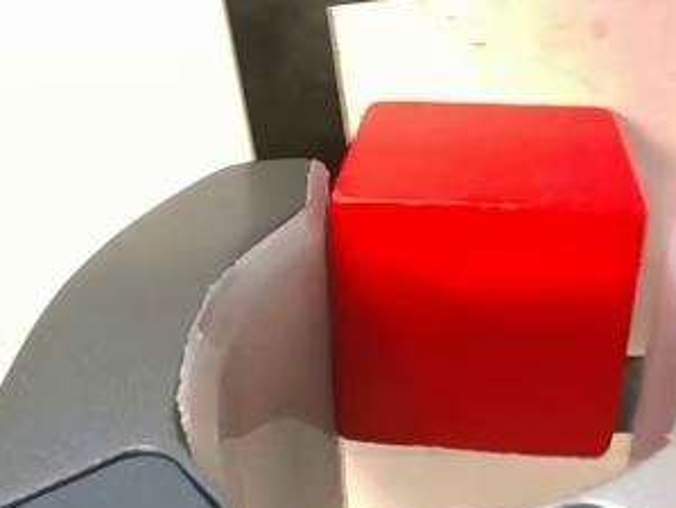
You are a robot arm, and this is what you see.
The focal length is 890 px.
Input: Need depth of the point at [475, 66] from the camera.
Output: 14.5 cm
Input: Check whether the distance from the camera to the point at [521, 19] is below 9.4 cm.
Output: no
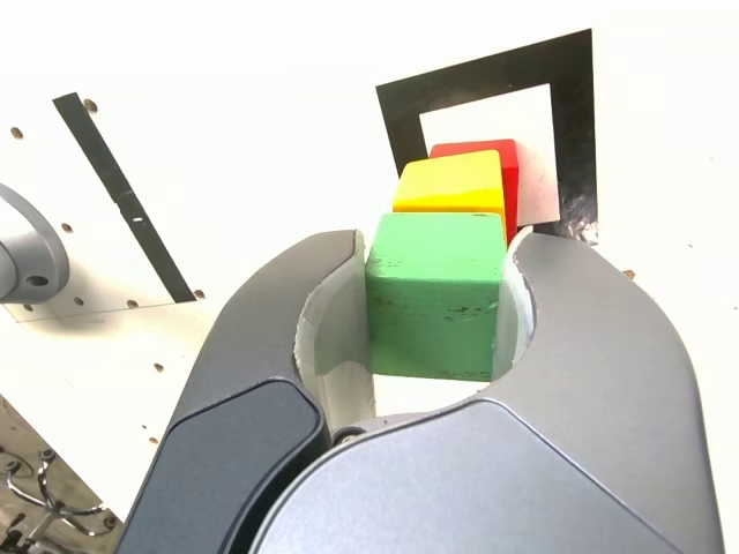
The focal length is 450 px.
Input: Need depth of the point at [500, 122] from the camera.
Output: 21.9 cm
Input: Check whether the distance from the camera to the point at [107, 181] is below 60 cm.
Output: yes
